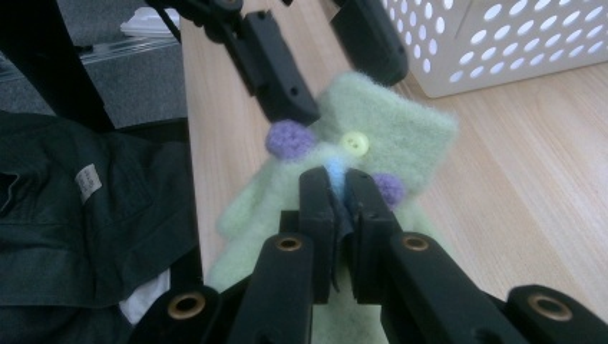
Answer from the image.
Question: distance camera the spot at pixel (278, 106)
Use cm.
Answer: 10.8 centimeters

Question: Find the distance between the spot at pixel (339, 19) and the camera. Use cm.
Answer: 13.5 centimeters

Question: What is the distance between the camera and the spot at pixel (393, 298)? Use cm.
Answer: 6.9 centimeters

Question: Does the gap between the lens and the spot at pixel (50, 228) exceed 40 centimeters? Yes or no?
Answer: no

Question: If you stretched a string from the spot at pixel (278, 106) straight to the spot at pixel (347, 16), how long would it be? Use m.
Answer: 0.056 meters

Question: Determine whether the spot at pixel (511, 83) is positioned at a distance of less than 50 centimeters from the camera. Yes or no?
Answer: yes

